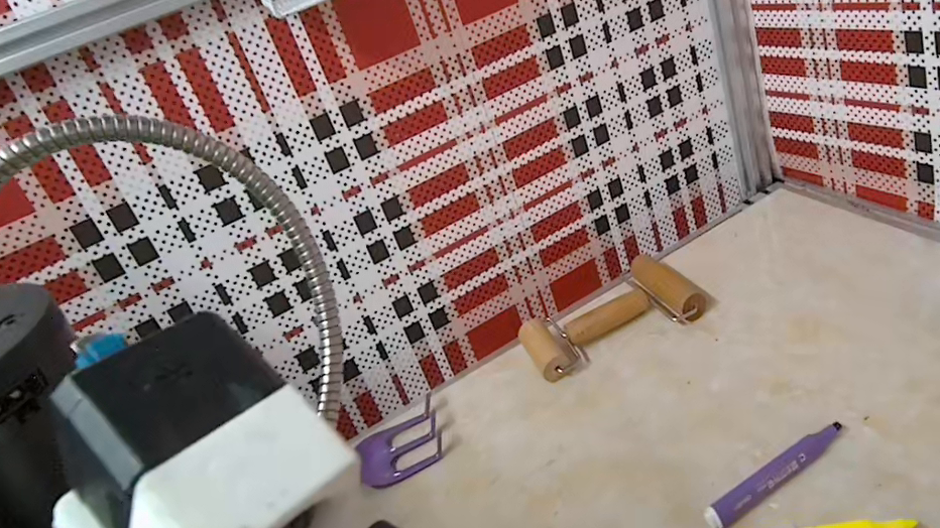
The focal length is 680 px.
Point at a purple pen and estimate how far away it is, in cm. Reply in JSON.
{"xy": [808, 449], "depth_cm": 49.0}
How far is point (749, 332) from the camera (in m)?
0.628
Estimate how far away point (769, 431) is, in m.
0.526
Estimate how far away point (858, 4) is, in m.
0.678
